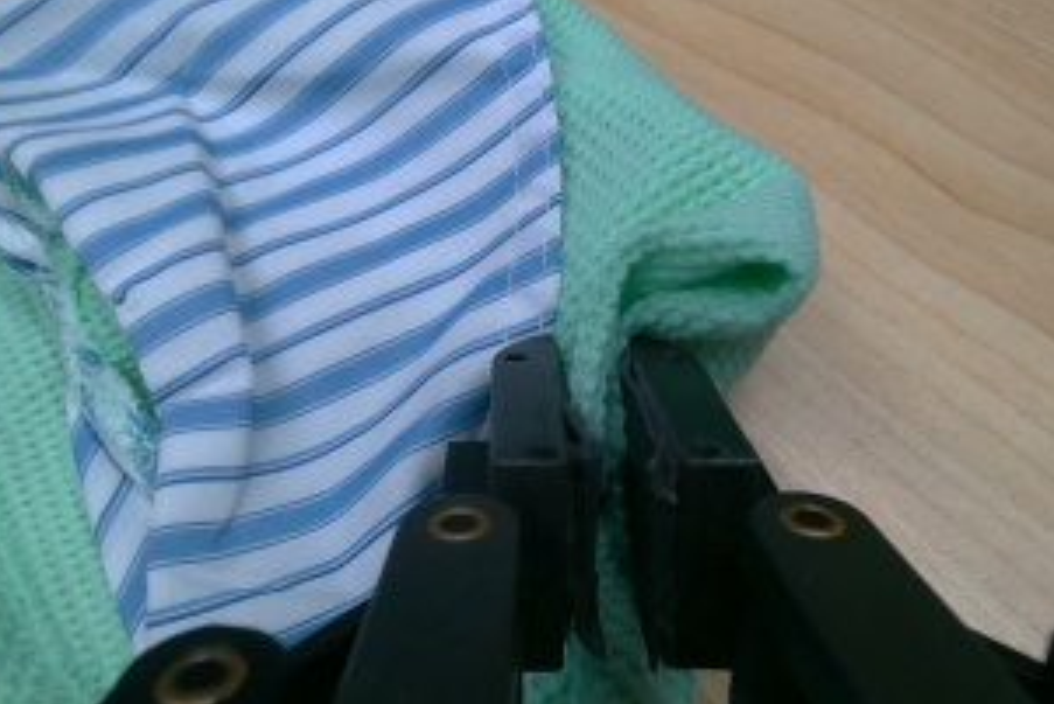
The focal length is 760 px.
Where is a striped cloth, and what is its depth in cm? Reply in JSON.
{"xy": [229, 127], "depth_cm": 12.7}
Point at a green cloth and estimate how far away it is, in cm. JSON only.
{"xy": [691, 253], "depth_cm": 9.4}
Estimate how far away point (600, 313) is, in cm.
9.5
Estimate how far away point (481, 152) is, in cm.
11.7
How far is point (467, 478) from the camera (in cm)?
8.0
